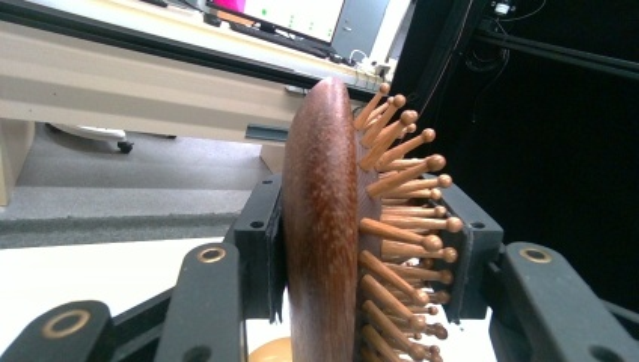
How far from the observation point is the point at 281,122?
56.61 inches

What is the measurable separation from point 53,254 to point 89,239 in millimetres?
970

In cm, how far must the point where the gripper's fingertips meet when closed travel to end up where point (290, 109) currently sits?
134.9

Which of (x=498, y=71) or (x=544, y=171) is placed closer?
(x=544, y=171)

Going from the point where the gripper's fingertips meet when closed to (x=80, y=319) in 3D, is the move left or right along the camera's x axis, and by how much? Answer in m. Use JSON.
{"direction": "left", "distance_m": 0.050}

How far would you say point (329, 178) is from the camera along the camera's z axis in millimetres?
70

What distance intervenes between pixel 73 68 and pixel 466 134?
1.430 meters

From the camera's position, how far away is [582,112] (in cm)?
100.1

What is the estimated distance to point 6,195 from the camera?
1.088m

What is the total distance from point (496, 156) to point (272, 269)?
1368mm

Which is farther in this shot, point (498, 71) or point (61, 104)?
point (498, 71)

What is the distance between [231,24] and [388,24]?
3.358 m

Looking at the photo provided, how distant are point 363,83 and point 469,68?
0.439m

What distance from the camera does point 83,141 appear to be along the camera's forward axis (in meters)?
1.586

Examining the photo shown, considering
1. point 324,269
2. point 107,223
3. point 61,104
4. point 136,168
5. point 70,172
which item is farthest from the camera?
point 136,168

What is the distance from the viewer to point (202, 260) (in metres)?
0.071

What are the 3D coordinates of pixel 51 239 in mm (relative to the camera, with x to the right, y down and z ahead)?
(-874, 188, 1057)

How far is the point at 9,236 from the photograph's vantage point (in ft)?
3.334

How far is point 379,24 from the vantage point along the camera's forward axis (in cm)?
413.8

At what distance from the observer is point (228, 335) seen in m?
0.051

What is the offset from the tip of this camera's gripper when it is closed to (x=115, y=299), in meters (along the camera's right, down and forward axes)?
(-0.181, 0.091, 0.157)

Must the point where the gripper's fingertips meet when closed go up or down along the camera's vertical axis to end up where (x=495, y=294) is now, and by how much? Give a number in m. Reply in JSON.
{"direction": "down", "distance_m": 0.019}

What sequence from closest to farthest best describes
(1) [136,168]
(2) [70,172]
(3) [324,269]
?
(3) [324,269]
(2) [70,172]
(1) [136,168]

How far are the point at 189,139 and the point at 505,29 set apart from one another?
169.3 centimetres

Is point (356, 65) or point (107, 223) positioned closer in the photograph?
point (107, 223)

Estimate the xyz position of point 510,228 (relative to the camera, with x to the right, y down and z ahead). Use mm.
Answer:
(708, 176, 1212)

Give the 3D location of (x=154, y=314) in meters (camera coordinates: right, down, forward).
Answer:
(-0.034, 0.027, 0.066)
